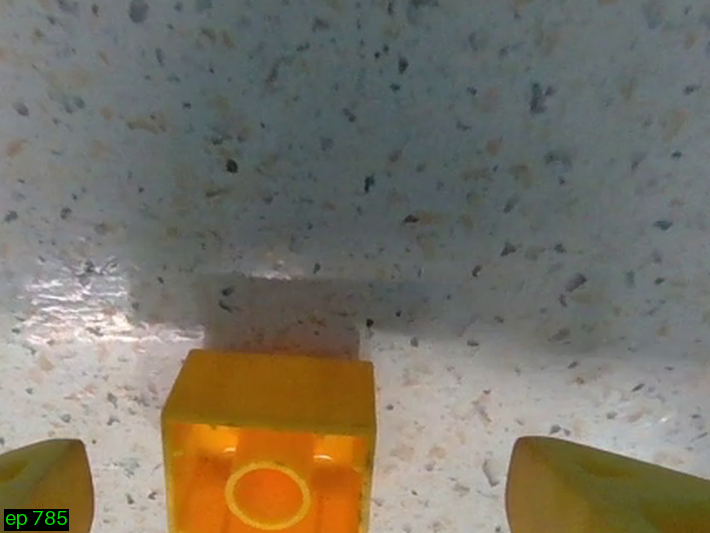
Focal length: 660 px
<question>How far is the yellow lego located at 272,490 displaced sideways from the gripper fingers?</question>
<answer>left by 4mm</answer>
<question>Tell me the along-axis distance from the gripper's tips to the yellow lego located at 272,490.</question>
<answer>7mm</answer>
